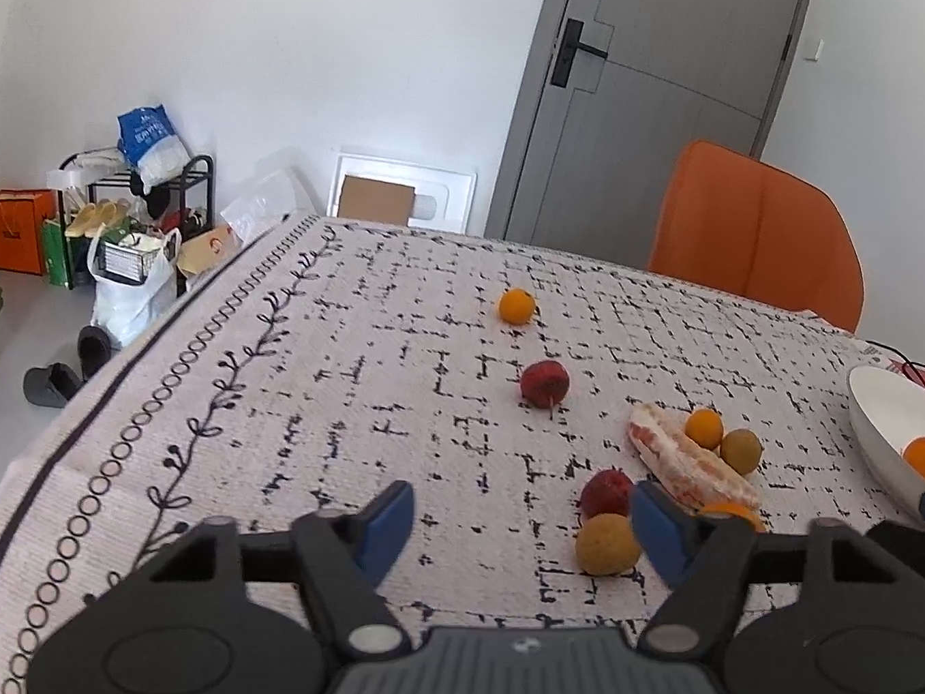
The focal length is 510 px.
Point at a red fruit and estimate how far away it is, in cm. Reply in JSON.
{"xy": [543, 384], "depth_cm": 26.2}
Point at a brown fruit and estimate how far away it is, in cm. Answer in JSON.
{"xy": [607, 547], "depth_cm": 18.6}
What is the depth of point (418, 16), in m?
1.270
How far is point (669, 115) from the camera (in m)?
1.507
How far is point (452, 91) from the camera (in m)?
1.424
